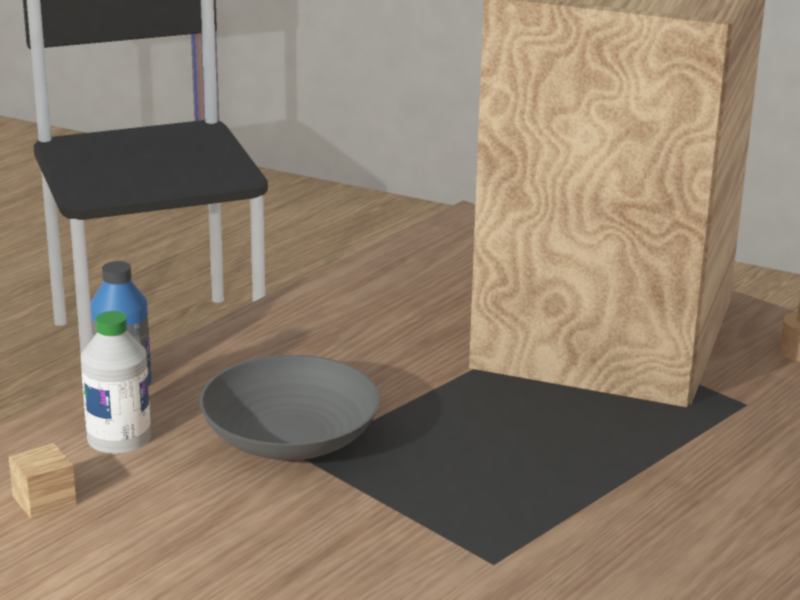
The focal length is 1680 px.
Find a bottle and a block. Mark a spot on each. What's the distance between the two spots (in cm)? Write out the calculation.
Bottle: pixel (115, 387), depth ≈ 165.9 cm
Block: pixel (42, 480), depth ≈ 157.6 cm
Gap in the image plane ≈ 9.9 cm
Depth gap = 165.9 - 157.6 = 8.3 cm
Straight-line distance = sqrt(gap in the image plane^2 + depth gap^2) = sqrt(9.9^2 + 8.3^2) = 12.9 cm
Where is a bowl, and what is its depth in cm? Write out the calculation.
Location: (289, 405)
Edge pixels: (200, 407), (377, 407)
Apparent span = 377 - 200 = 177 px
Real span ≈ 18.0 cm
Depth = focal length * real span / apparent span = 1680 * 18.0 / 177 = 170.8 cm
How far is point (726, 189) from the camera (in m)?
1.788
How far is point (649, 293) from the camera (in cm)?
175.1
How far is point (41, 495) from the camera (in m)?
1.582
